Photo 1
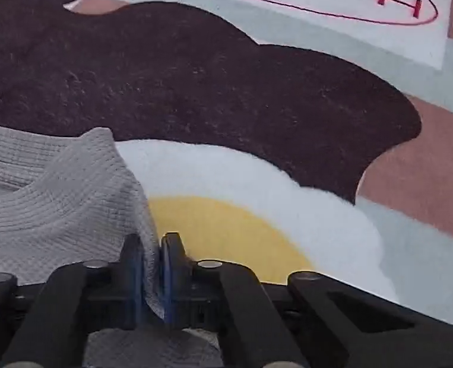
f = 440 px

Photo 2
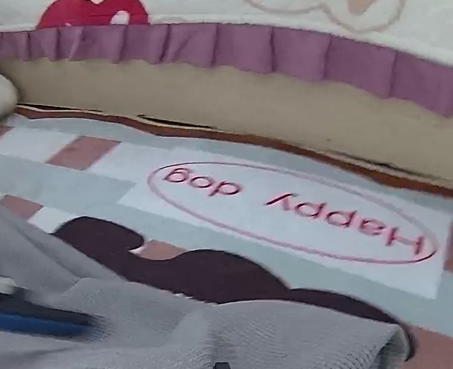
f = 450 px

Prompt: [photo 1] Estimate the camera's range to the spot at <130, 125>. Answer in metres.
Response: 0.20

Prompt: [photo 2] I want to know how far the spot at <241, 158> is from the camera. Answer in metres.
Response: 0.45

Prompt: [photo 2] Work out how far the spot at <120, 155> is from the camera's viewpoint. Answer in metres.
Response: 0.49

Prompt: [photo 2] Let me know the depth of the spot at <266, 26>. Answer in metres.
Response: 0.41

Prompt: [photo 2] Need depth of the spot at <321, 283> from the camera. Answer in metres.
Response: 0.32

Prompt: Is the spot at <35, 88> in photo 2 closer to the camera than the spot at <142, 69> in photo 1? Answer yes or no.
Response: no

